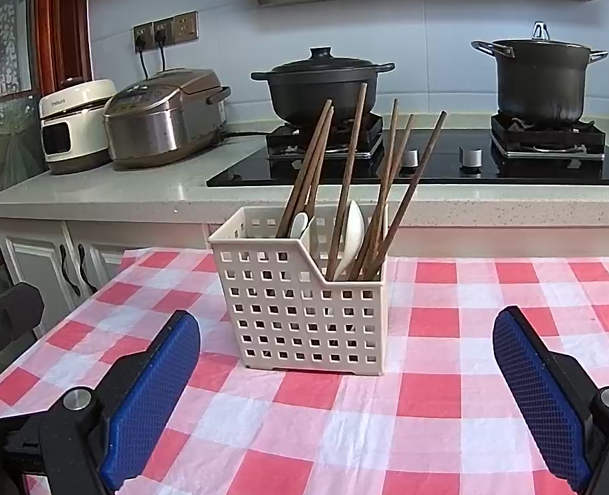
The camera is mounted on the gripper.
Looking through the camera, the spot at pixel (346, 278) is about 370 millimeters away.
The picture puts the spot at pixel (15, 137) at a depth of 1287 millimeters.
In camera coordinates, the spot at pixel (70, 289) has a depth of 889 millimeters.
Between the spot at pixel (246, 65) and the spot at pixel (149, 166), the one that lies farther from the camera is the spot at pixel (246, 65).
Relative to the camera, the spot at pixel (598, 48) sits at a depth of 805 millimeters.
The distance between the camera and the spot at pixel (368, 22) comes out to 973 millimeters.
